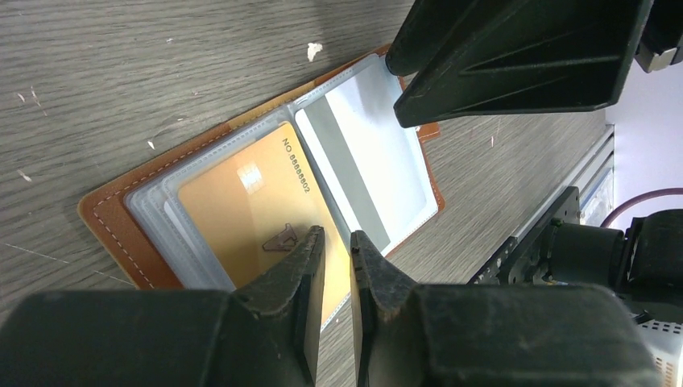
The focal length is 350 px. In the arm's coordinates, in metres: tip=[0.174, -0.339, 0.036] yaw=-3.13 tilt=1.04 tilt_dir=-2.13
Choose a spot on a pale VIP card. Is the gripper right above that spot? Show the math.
Pale VIP card: pixel (252, 201)
Spot straight below the gripper: (304, 231)
Gap right in the picture ≈ -0.037 m
Gap up in the picture ≈ 0.017 m
Picture right, in the arm's axes = (cos(yaw), sin(yaw)) = (cos(-3.13), sin(-3.13)) = (-1.000, -0.012)
Picture up, in the arm's axes = (-sin(yaw), cos(yaw)) = (0.012, -1.000)
Move = gap right × picture right + gap up × picture up = -0.037 × (-1.000, -0.012) + 0.017 × (0.012, -1.000) = (0.037, -0.017) m
Goal = tip + move = (0.174, -0.339) + (0.037, -0.017) = (0.211, -0.356) m
Length of the move = √(0.037² + (-0.017)²) = 0.041 m
Lined up (within 0.02 m)? 0.041 ≥ 0.02, so no
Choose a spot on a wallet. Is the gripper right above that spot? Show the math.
Wallet: pixel (109, 213)
Spot straight below the gripper: (304, 231)
Gap right in the picture ≈ -0.079 m
Gap up in the picture ≈ 0.016 m
Picture right, in the arm's axes = (cos(yaw), sin(yaw)) = (cos(-3.13), sin(-3.13)) = (-1.000, -0.012)
Picture up, in the arm's axes = (-sin(yaw), cos(yaw)) = (0.012, -1.000)
Move = gap right × picture right + gap up × picture up = -0.079 × (-1.000, -0.012) + 0.016 × (0.012, -1.000) = (0.079, -0.015) m
Goal = tip + move = (0.174, -0.339) + (0.079, -0.015) = (0.253, -0.354) m
Length of the move = √(0.079² + (-0.015)²) = 0.080 m
Lined up (within 0.02 m)? 0.080 ≥ 0.02, so no
